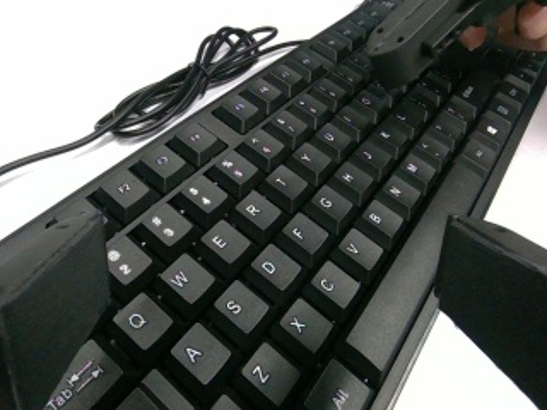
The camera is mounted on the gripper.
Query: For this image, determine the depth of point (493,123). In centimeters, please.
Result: Approximately 21.1 cm.
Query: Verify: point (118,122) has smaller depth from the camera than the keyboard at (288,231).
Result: Nope.
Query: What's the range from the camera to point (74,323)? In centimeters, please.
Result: Approximately 7.2 cm.
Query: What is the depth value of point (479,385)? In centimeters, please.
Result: Approximately 14.2 cm.
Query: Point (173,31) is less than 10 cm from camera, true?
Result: Nope.
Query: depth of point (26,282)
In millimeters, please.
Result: Approximately 57 mm.
